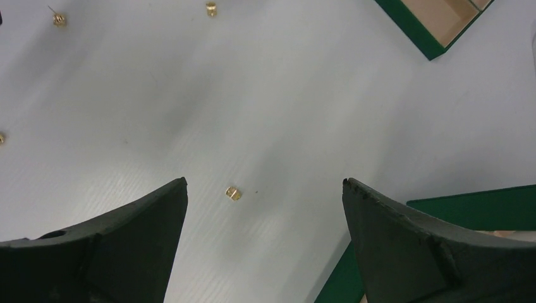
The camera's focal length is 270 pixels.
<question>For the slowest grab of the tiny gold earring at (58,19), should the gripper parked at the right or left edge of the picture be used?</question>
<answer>Right</answer>
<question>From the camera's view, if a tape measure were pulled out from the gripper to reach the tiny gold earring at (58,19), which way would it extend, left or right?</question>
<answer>Left</answer>
